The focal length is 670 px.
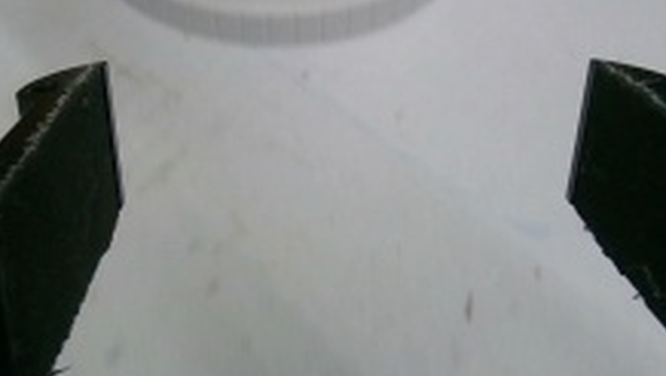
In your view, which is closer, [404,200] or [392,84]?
[404,200]

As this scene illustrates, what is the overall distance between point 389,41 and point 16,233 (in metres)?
0.20

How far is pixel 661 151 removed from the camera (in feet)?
0.31

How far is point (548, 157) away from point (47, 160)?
175 millimetres

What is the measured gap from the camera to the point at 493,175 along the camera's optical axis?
0.714 ft

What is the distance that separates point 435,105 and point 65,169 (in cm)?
16.3

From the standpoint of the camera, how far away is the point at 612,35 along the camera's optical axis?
0.26 metres

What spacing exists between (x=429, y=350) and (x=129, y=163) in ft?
0.36

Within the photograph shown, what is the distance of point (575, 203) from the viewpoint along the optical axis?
0.12 meters

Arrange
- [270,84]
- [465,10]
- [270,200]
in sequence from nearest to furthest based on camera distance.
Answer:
[270,200], [270,84], [465,10]

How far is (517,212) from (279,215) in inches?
2.90

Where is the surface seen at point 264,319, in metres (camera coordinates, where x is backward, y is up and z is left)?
(-0.187, -0.036, 0.019)

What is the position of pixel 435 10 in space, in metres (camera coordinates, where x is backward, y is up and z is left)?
(-0.263, 0.071, -0.040)

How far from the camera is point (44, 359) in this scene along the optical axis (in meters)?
0.08

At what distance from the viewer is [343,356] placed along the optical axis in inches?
7.16

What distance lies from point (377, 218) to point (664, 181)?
118 millimetres

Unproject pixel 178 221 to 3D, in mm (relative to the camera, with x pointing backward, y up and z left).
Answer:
(-203, -10, 47)

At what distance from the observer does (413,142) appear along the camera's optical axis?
8.82 inches

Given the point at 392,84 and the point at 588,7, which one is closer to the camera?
the point at 392,84

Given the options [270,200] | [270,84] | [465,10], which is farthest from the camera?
[465,10]

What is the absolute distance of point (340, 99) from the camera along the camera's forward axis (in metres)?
0.23

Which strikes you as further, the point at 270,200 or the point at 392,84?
the point at 392,84

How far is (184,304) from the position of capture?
0.19 m
